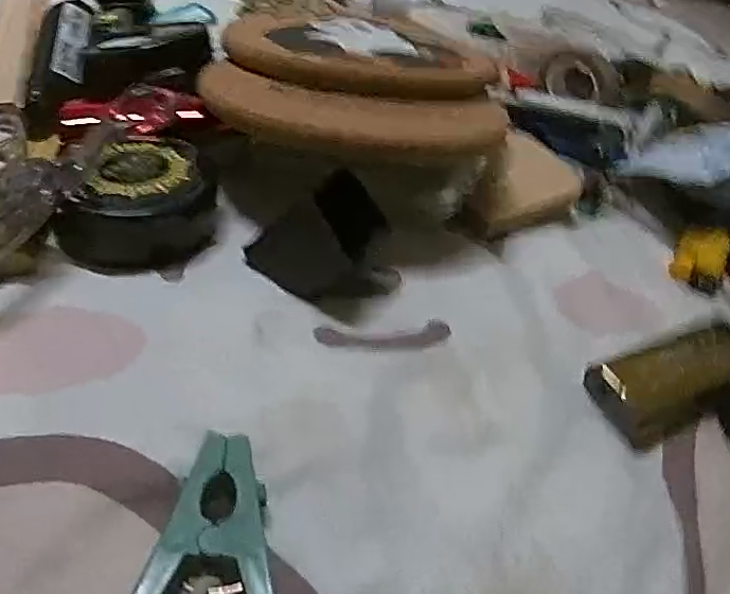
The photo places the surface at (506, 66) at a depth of 36.2 cm.
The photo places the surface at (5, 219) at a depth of 14.0 cm.
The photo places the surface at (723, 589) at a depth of 12.8 cm.
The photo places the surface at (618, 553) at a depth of 12.9 cm.
